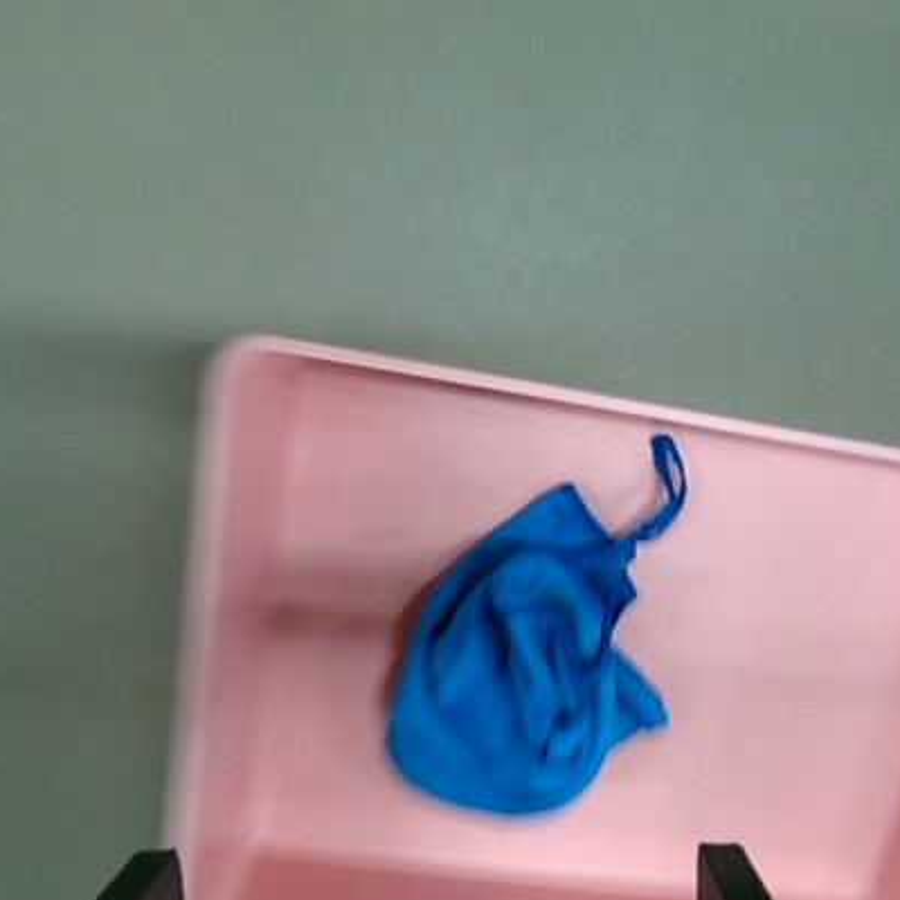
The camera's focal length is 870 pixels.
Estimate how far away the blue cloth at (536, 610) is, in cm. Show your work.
Physical span ≈ 12.7 cm
Endpoints: (520, 813), (546, 494)
Span in the image = √((546 − 520)² + (813 − 494)²) = 320 px
Depth = focal length × physical span ÷ span in the image = 870 × 12.7 ÷ 320 = 34.5 cm
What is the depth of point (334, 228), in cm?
31.2
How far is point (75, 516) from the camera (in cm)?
33.2
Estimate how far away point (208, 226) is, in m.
0.308
